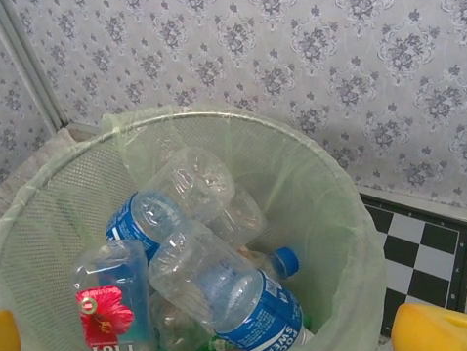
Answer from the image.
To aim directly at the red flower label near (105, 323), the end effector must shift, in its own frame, down.
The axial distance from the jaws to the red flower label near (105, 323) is 5.8 inches.
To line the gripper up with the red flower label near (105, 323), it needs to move 2.9 inches to the left.
